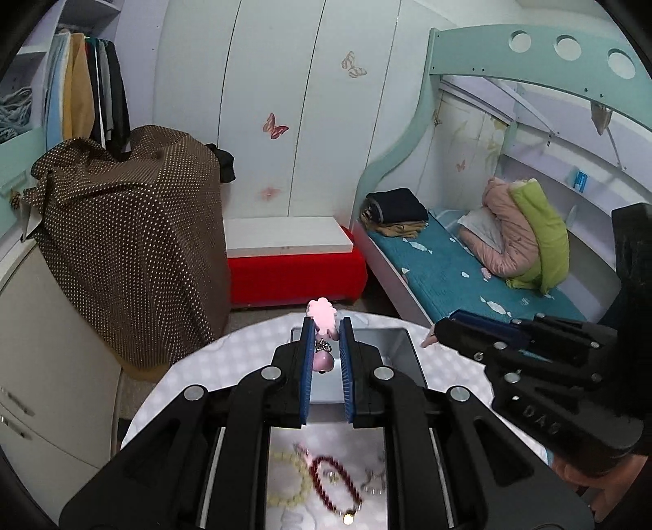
* **camera-to-surface at (459,126) distance:** 1268 mm
* **which farther the surface at (494,274) or the surface at (336,401):** the surface at (494,274)
* **the surface at (289,281) camera depth:** 1171 mm
* **far object the surface at (309,149) vs the surface at (180,317):** the surface at (309,149)
* **range the surface at (180,317) to the surface at (494,274):** 1395 mm
* **estimated 3D distance, the surface at (336,401) to the surface at (459,126):** 1682 mm
